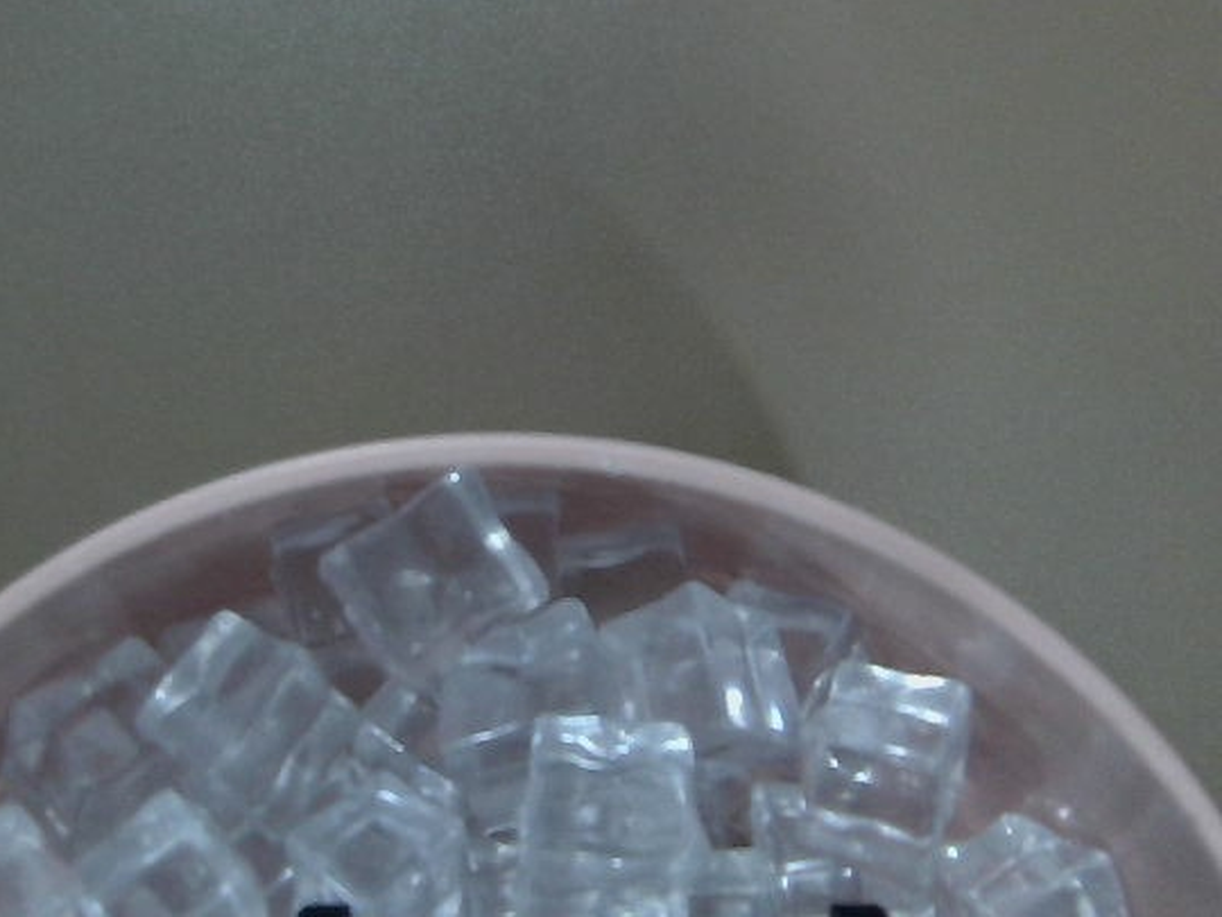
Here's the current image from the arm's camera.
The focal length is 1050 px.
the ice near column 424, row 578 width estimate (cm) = 2.7
